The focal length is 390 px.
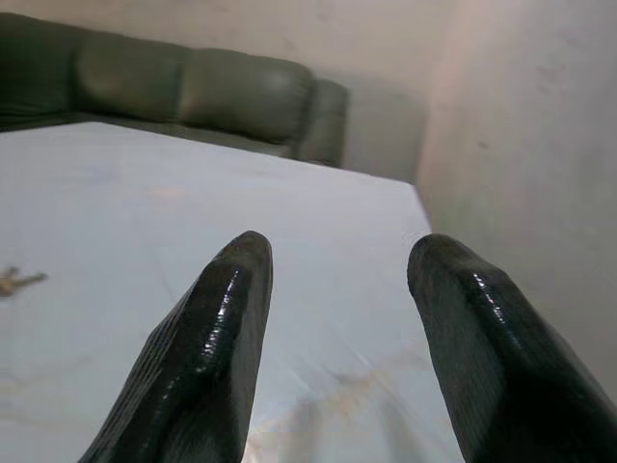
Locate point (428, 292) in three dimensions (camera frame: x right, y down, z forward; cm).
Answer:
(2.8, 1.5, 9.0)

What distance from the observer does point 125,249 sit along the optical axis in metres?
0.37

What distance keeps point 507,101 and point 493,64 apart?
0.17 m

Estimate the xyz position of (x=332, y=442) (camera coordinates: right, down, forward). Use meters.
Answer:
(0.013, 0.112, 0.203)

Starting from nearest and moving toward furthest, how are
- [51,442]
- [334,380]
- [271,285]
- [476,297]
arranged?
[476,297] → [271,285] → [51,442] → [334,380]

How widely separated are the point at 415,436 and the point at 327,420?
0.05m

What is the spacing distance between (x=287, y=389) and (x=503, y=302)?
192 millimetres

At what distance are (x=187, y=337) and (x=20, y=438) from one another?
18.1 centimetres

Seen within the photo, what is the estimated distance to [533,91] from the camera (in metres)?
0.78

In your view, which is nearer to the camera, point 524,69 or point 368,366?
point 368,366

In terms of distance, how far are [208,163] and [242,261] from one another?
2.430ft

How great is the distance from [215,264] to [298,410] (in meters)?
0.17

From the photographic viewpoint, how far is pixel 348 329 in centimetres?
30.0

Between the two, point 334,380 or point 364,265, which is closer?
point 334,380

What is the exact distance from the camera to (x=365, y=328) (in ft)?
1.00

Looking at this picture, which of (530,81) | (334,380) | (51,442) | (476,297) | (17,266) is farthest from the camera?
(530,81)

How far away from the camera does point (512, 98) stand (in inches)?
31.80

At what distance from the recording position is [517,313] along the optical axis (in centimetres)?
6.3

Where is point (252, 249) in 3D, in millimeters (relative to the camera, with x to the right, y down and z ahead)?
(-12, 5, 86)

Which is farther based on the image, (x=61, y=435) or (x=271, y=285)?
(x=61, y=435)

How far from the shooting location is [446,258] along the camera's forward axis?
0.08m

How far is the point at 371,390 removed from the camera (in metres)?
0.24

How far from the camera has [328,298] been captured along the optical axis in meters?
0.34
